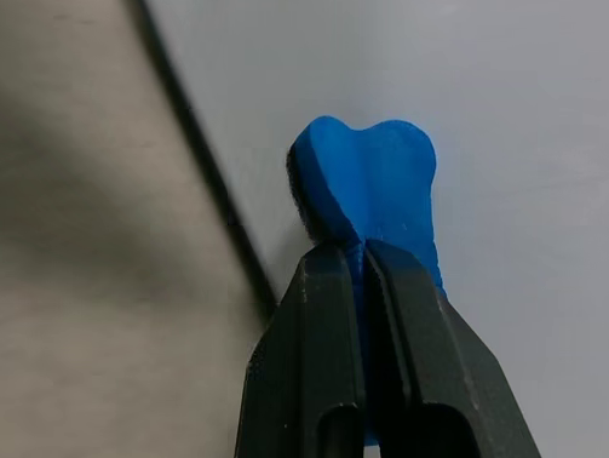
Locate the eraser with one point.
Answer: (366,175)
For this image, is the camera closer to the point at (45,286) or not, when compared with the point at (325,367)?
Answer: no
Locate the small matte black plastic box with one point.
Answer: small matte black plastic box not found
